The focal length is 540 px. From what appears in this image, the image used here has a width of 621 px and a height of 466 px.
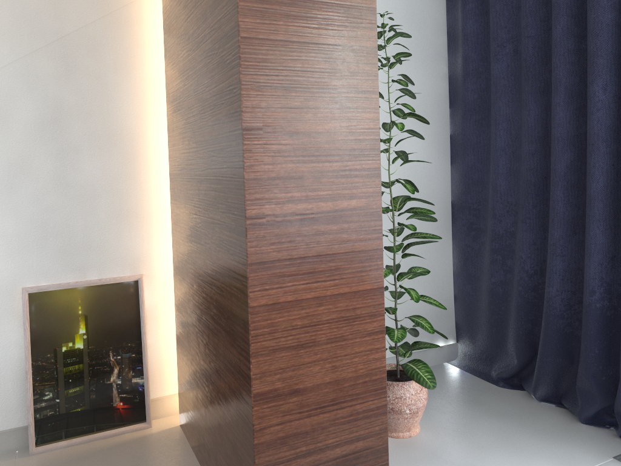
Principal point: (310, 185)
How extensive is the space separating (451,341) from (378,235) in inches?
69.8

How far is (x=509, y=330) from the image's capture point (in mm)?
2810

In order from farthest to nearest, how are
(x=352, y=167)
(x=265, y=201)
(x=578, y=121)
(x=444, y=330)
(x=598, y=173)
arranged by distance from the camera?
1. (x=444, y=330)
2. (x=578, y=121)
3. (x=598, y=173)
4. (x=352, y=167)
5. (x=265, y=201)

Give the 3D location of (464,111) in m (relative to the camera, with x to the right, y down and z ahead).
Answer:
(0.86, -0.41, 2.98)

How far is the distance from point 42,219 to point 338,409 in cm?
152

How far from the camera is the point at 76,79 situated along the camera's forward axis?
237 centimetres

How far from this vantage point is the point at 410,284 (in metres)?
3.03

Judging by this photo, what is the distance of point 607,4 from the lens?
220cm

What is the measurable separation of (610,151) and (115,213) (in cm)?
218

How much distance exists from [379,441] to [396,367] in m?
0.67

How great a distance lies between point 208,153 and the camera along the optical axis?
5.96 ft

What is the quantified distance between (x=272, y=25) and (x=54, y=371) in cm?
179

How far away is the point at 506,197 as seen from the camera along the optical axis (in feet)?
9.08

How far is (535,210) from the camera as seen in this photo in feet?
8.56

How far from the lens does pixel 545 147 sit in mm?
2573

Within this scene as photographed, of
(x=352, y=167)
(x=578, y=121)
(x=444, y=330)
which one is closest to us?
(x=352, y=167)

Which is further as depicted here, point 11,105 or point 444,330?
point 444,330

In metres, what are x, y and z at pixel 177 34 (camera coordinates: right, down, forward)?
(-0.53, -0.61, 2.15)

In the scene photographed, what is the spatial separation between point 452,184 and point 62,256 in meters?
2.09

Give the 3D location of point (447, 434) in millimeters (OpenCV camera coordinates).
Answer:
(590, 1076, 2311)

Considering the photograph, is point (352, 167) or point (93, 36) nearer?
point (352, 167)

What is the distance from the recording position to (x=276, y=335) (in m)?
1.55

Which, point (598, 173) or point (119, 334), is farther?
point (119, 334)
